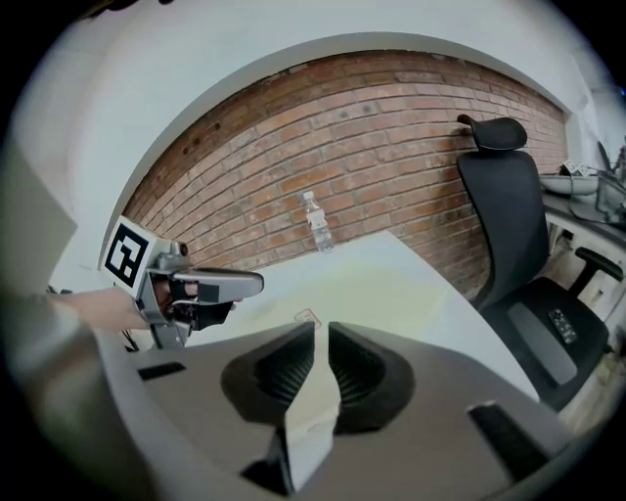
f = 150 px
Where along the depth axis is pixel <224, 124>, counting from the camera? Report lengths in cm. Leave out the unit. 41
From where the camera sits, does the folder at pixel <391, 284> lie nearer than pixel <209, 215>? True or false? True.
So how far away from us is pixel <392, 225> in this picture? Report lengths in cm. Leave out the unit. 54
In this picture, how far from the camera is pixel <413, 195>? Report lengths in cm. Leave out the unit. 49
